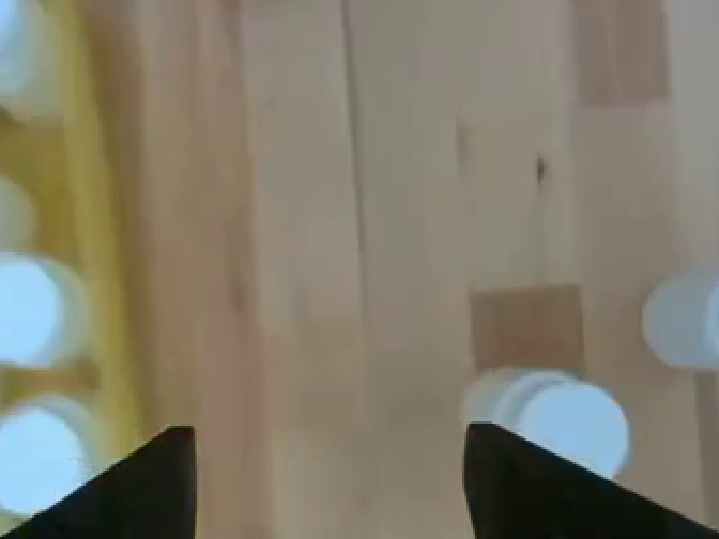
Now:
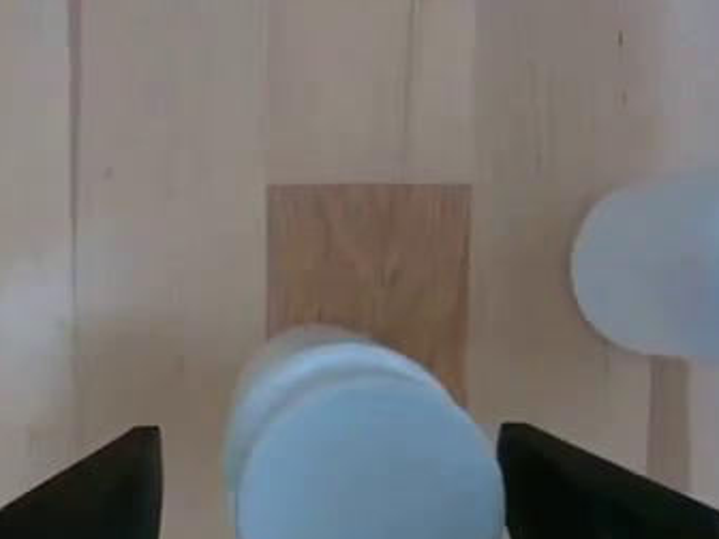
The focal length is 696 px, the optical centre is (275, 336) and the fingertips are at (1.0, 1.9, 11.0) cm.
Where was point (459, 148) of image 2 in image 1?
[571, 266]
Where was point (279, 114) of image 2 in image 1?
[471, 252]
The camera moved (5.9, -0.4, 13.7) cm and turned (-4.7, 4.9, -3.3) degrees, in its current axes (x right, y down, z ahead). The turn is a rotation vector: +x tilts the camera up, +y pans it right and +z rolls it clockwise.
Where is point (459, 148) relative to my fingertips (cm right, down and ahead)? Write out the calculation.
Match in image 1: (571, 266)
Lens distortion: small
Without the rotation = (571, 266) rotated by (4.7, -4.9, 3.3) degrees = (511, 226)
Shift in y = 226 - 148 = 78 px
Pixels from centre = 226 - 336 = -110 px
Depth = (focal length * move down - pixels from centre * move ahead) / shift = (696 * (-0.4) - (-110) * 13.7) / 78 = (-278.4 - (-1507)) / 78 = 1228.6 / 78 = 15.8 cm
Right of the camera = (x - centre x) * depth / focal length = (459 - 275) * 15.8 / 696 = 4.2 cm
Down from the camera = (y - centre y) * depth / focal length = (148 - 336) * 15.8 / 696 = -4.3 cm
Offset = (right, down, depth) - fingertips = (4.2, -4.3, 15.8) - (1.0, 1.9, 11.0) = (3.2, -6.2, 4.8) cm
If I closed now, would that point be between the fingertips? no
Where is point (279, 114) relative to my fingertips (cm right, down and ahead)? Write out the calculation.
Match in image 1: (471, 252)
Lens distortion: small
Without the rotation = (471, 252) rotated by (4.7, -4.9, 3.3) degrees = (416, 205)
Shift in x = 416 - 279 = 137 px
Pixels from centre = 416 - 275 = 141 px
Depth = (focal length * move right - pixels from centre * move ahead) / shift = (696 * 5.9 - 141 * 13.7) / 137 = (4106.4 - 1931.7) / 137 = 2174.7 / 137 = 15.9 cm
Right of the camera = (x - centre x) * depth / focal length = (279 - 275) * 15.9 / 696 = 0.1 cm
Down from the camera = (y - centre y) * depth / focal length = (114 - 336) * 15.9 / 696 = -5.1 cm
Offset = (right, down, depth) - fingertips = (0.1, -5.1, 15.9) - (1.0, 1.9, 11.0) = (-0.9, -7.0, 4.9) cm
If I closed now, would that point be between the fingertips? no
